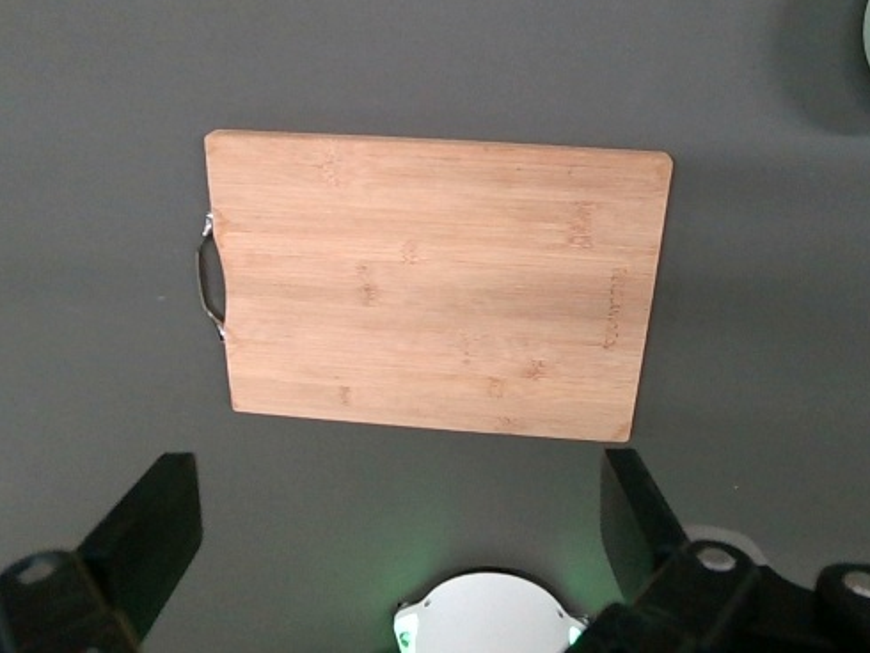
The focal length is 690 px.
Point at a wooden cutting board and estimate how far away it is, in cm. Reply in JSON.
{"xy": [430, 284], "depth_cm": 52.0}
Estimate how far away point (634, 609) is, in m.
0.087
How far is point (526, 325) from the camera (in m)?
0.525
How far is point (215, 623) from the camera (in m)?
0.685
